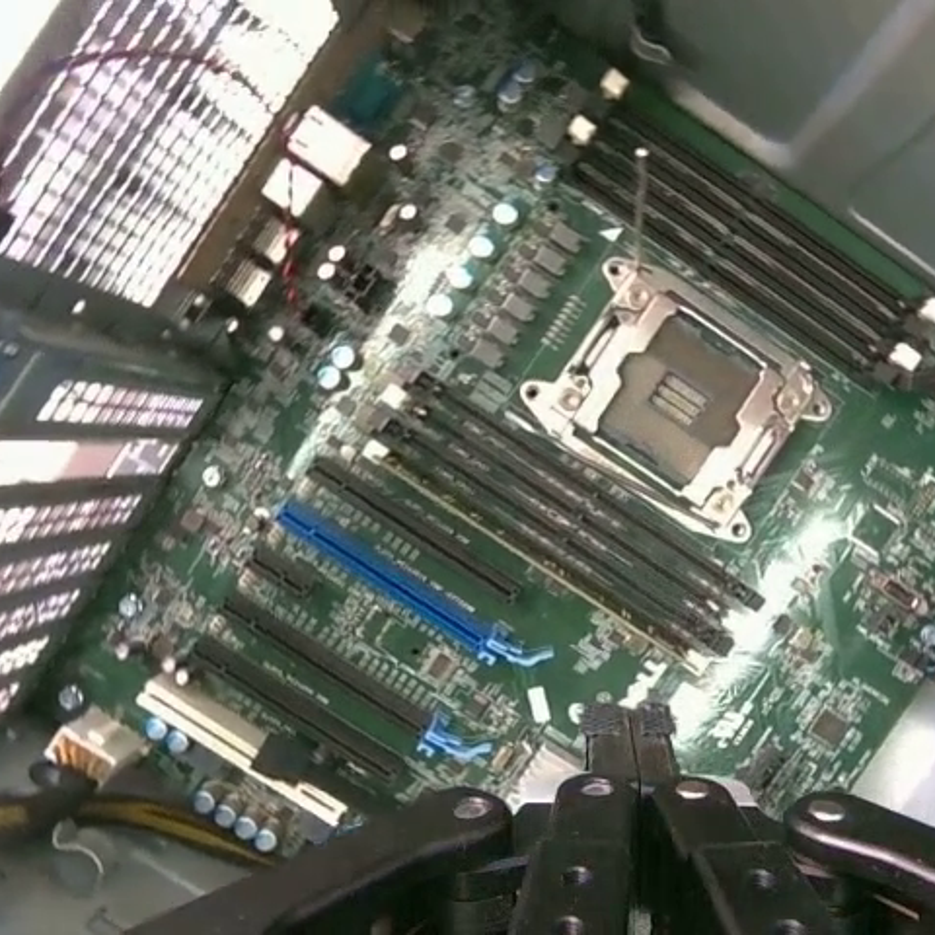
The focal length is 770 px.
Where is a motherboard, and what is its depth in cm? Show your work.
Location: (575, 433)
Edges: (236, 333), (884, 735)
Size in pixels = √((884 − 236)² + (735 − 333)²) = 763 px
Actual size ≈ 29.4 cm
Distance from the camera = focal length × actual size ÷ size in pixels = 770 × 29.4 ÷ 763 = 29.7 cm
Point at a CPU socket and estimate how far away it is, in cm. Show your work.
Location: (676, 400)
Edges: (585, 339), (769, 460)
Size in pixels = √((769 − 585)² + (460 − 339)²) = 220 px
Actual size ≈ 8.3 cm
Distance from the camera = focal length × actual size ÷ size in pixels = 770 × 8.3 ÷ 220 = 29.1 cm
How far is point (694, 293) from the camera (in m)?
0.291
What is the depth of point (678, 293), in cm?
29.0
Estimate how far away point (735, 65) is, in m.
0.254
